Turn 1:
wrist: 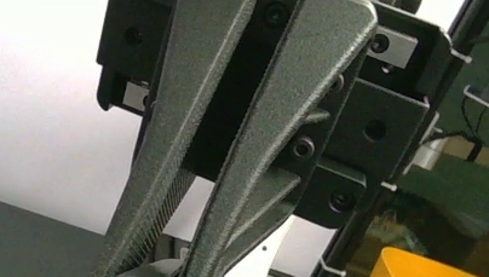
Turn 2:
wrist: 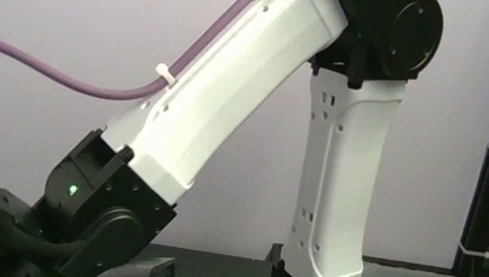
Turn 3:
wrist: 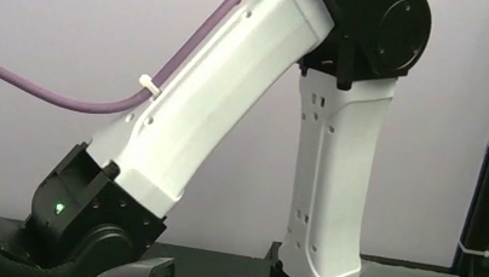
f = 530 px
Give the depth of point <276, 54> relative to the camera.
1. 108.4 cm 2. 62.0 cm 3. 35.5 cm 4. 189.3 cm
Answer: 3
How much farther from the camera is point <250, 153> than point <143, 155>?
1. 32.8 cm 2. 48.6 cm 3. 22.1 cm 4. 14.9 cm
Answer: 2
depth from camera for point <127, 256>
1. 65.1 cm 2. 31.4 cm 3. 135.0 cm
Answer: 2
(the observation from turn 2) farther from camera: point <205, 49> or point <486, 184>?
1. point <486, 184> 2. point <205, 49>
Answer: 1
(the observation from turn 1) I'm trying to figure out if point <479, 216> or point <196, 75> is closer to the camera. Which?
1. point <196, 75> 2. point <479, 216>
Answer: 1
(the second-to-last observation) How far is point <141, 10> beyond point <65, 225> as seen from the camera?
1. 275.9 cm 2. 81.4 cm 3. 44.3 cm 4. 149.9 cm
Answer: 3
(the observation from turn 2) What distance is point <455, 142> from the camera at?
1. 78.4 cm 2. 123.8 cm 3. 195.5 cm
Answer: 1
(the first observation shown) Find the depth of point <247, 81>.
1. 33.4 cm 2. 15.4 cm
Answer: 2
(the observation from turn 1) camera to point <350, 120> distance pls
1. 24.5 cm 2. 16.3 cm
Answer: 2
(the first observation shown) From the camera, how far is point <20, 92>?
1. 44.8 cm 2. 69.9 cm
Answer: 2
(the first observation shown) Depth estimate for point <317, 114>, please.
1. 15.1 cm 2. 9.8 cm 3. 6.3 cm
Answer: 1
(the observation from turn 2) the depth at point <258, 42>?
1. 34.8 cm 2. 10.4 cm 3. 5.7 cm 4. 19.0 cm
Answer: 1
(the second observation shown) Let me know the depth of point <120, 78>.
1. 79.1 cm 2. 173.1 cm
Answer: 1
